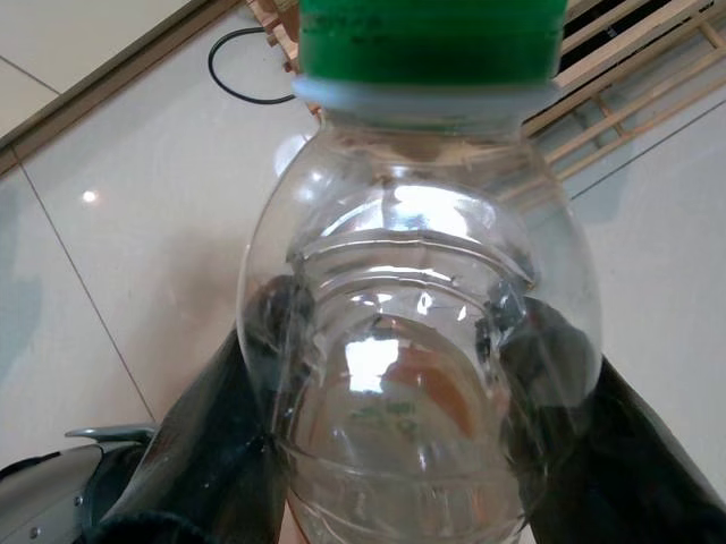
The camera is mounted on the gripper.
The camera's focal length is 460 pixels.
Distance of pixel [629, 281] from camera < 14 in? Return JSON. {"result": false}
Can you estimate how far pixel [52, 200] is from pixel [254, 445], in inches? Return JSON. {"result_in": 34.7}
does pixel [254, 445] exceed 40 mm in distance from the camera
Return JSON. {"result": true}
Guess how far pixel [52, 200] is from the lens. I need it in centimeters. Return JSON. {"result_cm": 76.5}
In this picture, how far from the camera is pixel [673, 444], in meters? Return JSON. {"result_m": 0.099}
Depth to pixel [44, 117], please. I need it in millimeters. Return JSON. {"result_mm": 762}
